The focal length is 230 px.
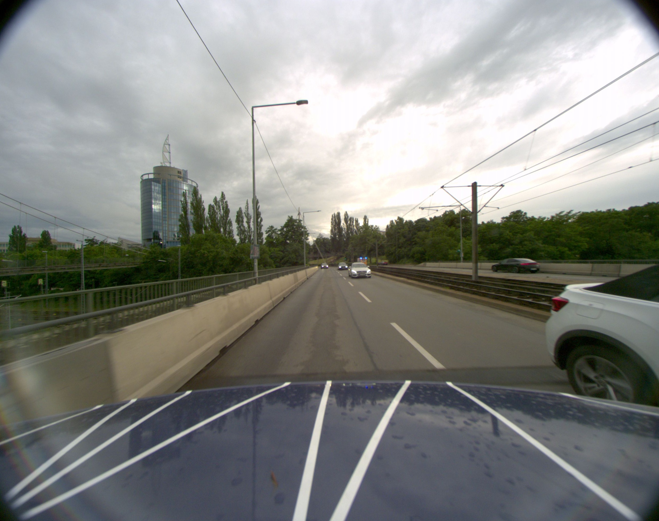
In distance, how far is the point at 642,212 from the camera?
55325 millimetres

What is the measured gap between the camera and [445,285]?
49.3ft

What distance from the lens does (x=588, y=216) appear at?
160 feet

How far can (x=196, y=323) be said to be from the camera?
143 inches

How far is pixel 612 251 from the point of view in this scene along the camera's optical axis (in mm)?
47114

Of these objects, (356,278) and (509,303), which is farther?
(356,278)

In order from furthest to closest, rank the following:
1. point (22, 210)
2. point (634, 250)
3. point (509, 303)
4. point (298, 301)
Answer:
point (634, 250) > point (22, 210) > point (298, 301) > point (509, 303)

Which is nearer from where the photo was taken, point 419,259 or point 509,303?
point 509,303

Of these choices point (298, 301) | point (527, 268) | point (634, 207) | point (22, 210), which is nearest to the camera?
point (298, 301)

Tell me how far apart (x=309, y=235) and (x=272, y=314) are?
71043 millimetres

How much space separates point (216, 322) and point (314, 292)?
8697 millimetres

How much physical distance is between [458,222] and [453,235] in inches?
381

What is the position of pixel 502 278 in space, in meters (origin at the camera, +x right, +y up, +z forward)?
(12.91, -1.38, 17.36)

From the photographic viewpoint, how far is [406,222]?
239 feet

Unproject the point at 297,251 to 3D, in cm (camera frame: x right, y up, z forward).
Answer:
(-899, 249, 6520)

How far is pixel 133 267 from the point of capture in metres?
58.6

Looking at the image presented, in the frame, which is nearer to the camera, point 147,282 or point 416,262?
point 147,282

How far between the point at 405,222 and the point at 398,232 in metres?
3.87

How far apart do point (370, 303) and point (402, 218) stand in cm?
6980

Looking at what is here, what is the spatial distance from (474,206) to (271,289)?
44.8 feet

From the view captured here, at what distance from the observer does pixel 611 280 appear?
2.24 m

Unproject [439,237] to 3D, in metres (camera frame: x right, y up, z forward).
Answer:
(24.66, 5.11, 52.39)

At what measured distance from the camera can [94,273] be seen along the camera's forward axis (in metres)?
57.6
